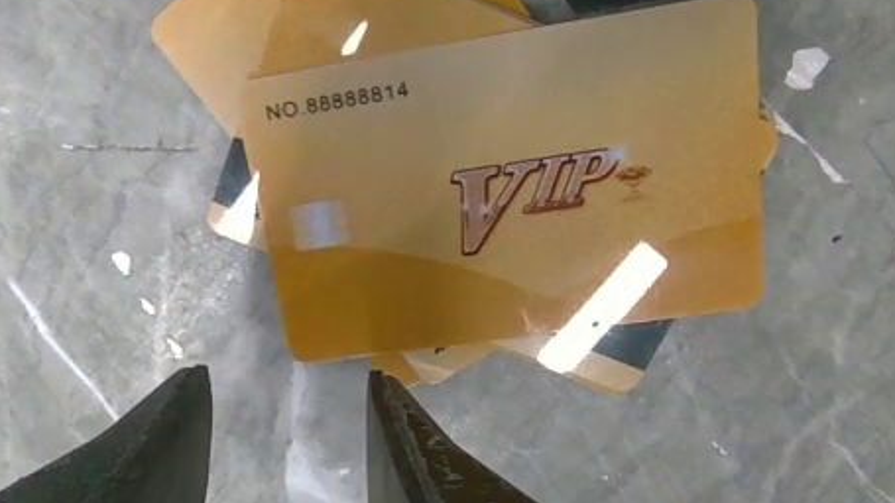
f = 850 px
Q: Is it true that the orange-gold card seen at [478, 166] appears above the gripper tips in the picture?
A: Yes
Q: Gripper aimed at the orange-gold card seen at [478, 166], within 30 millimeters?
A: No
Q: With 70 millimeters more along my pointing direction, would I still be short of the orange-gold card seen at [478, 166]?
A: No
